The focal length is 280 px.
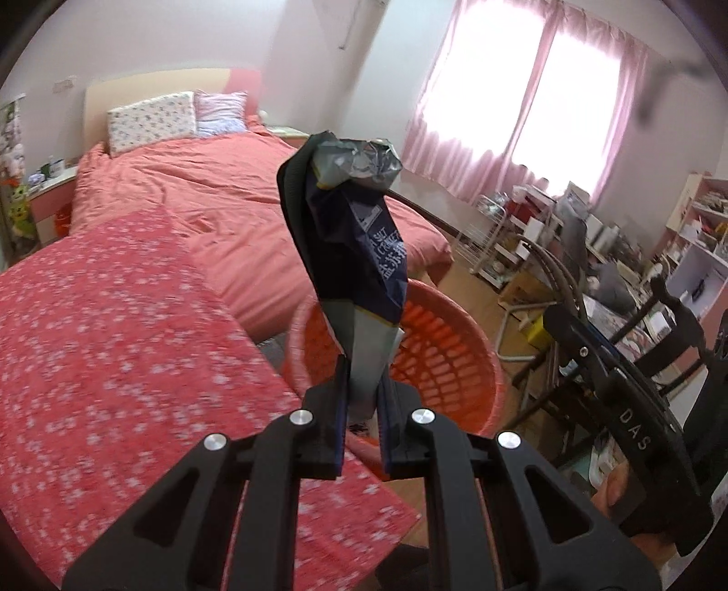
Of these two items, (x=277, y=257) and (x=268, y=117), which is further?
(x=268, y=117)

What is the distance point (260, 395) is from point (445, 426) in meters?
0.191

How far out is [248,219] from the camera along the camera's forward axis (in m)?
0.866

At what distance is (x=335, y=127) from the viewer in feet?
8.864

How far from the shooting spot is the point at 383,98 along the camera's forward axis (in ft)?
7.419

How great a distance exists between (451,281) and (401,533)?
1754 millimetres

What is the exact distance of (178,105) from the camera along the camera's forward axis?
123.9cm

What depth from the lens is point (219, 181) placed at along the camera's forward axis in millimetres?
1046

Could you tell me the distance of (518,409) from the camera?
1.070 meters

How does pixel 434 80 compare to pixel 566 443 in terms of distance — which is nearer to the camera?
pixel 566 443

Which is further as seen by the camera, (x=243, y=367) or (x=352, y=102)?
(x=352, y=102)

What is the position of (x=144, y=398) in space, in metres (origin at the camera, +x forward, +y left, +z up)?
(0.173, 0.189, -0.086)

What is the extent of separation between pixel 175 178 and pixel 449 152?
6.698ft

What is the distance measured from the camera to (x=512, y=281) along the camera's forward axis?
66.26 inches

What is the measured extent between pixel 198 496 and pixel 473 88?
2.586 m

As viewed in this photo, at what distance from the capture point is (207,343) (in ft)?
0.778

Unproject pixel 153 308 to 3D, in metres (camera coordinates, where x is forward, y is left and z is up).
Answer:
(0.239, 0.227, -0.012)

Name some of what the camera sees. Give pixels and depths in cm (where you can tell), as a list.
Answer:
- red flower-print cloth [113,341]
- crumpled dark blue snack bag [359,240]: 8.8 cm
- round orange plastic basket [446,345]: 41.7 cm
